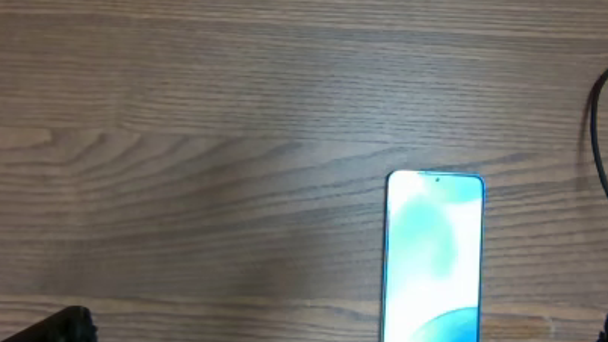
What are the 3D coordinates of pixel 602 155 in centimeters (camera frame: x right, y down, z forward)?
(24.2, -1.3, 38.1)

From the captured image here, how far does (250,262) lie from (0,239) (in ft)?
0.602

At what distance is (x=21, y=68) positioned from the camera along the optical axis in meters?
0.378

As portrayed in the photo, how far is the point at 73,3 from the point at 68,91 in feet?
0.220

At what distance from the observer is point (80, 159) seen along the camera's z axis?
0.377 m

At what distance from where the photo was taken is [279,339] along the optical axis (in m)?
0.376

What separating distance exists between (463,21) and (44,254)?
366 mm

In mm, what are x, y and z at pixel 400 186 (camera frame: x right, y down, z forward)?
(73, 12, 370)

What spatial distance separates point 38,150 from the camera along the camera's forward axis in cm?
37.7

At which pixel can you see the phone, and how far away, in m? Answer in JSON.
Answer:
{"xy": [433, 274], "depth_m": 0.368}

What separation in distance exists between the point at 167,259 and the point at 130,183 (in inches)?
2.47

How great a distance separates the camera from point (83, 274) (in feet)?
1.231

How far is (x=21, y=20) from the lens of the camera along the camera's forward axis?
0.379 meters

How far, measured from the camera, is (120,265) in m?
0.375

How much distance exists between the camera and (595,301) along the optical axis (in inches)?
14.91
